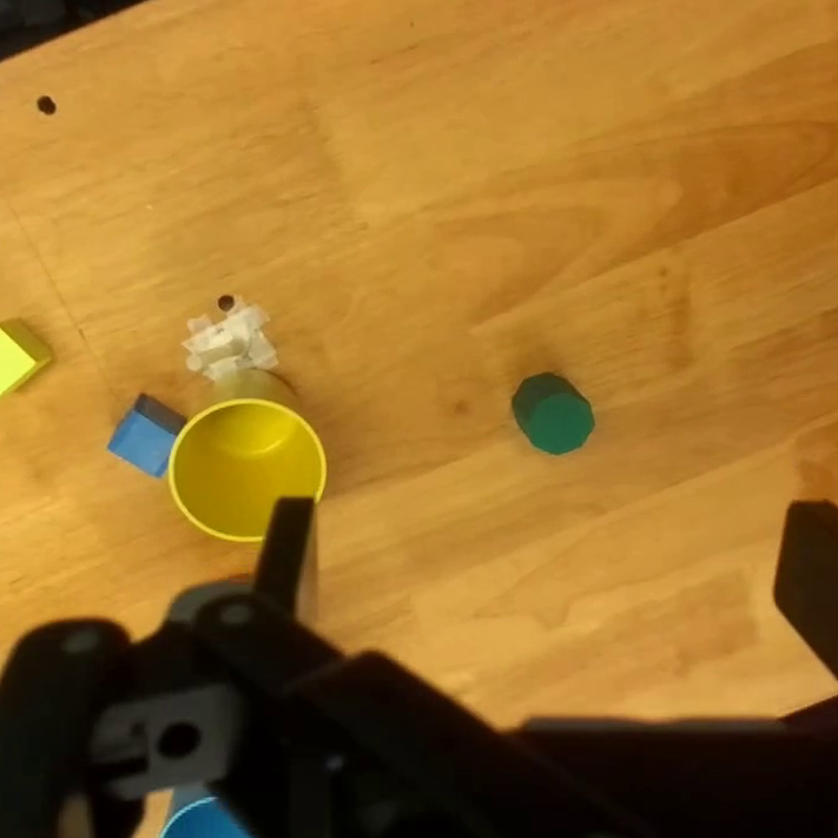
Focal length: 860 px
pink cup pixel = No pink cup in view
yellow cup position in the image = x=245, y=470
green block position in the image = x=554, y=415
